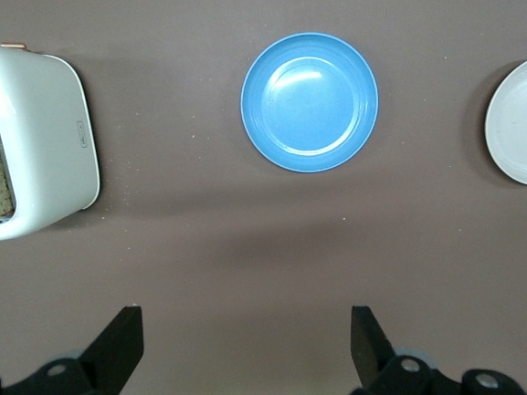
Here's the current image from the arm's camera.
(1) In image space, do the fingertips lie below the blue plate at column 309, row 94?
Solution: yes
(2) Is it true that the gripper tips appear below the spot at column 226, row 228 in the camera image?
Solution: yes
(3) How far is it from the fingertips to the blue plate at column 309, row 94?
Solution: about 0.412 metres
